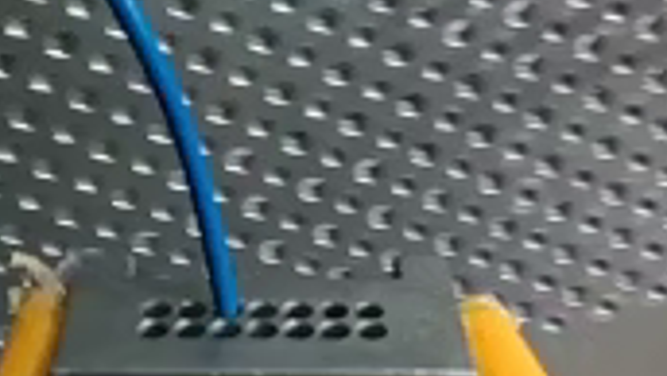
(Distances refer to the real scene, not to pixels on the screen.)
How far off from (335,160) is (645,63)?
107 mm

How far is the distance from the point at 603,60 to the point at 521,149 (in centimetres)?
4.1

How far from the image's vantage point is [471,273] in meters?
0.430

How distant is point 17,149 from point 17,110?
1.4cm

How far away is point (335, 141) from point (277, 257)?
5.1 centimetres

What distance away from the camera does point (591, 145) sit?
40.7cm

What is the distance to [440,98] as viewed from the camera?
388 mm

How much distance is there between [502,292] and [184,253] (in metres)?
0.119

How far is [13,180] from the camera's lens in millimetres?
377

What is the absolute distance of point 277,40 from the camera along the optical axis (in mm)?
370

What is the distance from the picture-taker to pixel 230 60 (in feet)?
1.208

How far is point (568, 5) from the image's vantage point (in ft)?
1.239

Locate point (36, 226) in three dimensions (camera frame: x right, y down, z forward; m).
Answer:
(-0.100, 0.013, 0.388)

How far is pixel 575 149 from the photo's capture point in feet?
1.336

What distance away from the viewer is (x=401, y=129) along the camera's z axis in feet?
1.284

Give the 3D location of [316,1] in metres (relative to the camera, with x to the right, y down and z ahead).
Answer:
(-0.005, -0.058, 0.363)

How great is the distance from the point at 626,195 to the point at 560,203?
23 millimetres

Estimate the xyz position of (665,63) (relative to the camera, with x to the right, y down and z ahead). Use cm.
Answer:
(10.9, -4.1, 39.5)
